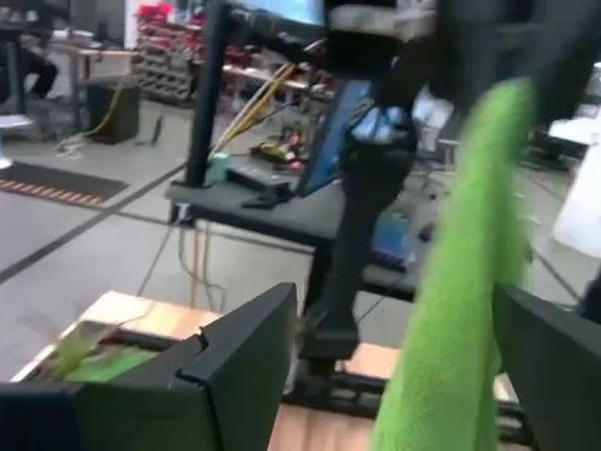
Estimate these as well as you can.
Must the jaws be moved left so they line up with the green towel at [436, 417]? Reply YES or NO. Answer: NO
